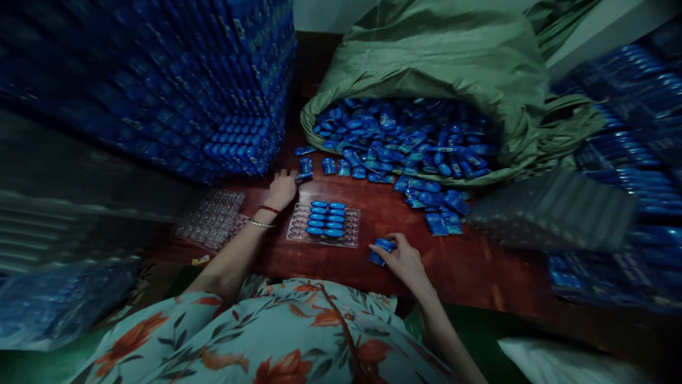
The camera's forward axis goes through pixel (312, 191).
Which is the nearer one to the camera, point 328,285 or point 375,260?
point 328,285

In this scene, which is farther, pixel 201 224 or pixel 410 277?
pixel 201 224

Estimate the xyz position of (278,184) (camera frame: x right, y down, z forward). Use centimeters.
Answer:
(-8.3, -2.2, 41.2)

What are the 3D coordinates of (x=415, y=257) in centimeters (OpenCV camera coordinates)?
(19.2, 16.6, 31.2)

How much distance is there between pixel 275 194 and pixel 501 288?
554mm

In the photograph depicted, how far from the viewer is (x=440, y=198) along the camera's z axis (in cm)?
41.7

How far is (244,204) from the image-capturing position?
1.522 feet

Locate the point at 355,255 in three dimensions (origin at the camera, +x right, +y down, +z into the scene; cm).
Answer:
(9.8, 19.9, 38.7)

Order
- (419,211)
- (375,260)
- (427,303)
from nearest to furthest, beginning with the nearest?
1. (427,303)
2. (375,260)
3. (419,211)

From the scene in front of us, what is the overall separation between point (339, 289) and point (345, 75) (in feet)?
2.201

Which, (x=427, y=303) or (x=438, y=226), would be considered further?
(x=438, y=226)

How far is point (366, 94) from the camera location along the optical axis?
384 millimetres

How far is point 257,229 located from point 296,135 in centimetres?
50.1

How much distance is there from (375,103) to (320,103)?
0.478 ft

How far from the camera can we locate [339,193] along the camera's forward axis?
463 millimetres

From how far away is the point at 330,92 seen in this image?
39.2 cm

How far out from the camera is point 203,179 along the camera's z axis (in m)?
0.422

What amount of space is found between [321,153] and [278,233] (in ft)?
1.096

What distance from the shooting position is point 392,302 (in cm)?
36.8

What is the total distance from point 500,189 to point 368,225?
0.337m

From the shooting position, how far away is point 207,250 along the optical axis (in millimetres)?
392

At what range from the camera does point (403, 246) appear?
1.086 feet

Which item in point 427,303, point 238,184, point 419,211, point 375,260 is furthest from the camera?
point 238,184
